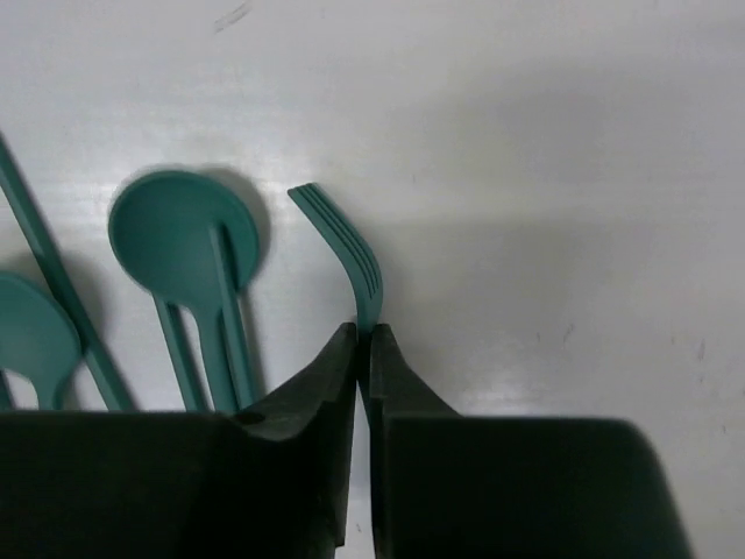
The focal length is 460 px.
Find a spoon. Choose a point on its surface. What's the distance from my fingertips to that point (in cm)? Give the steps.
Where the fingertips would meet: pixel (364, 335), depth: about 14.9 cm
Spoon: pixel (182, 233), depth: about 13.7 cm
Forward = object depth - fingertip depth = 13.7 - 14.9 = -1.2 cm
Right of the fingertips: about -5.4 cm
Down from the fingertips: about -3.2 cm
Distance = sqrt(forward^2 + right^2 + down^2) = sqrt((-1.2)^2 + (-5.4)^2 + (-3.2)^2) = 6.4 cm
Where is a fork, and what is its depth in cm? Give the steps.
Pixel: (355, 255)
Edge pixels: (310, 183), (378, 317)
Apparent span = sqrt((378 - 310)^2 + (317 - 183)^2) = 150 px
Actual span: about 4.7 cm
Depth = focal length * actual span / apparent span = 460 * 4.7 / 150 = 14.4 cm
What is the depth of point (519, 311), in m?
0.149
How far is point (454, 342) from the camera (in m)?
0.151
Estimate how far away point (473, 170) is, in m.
0.140
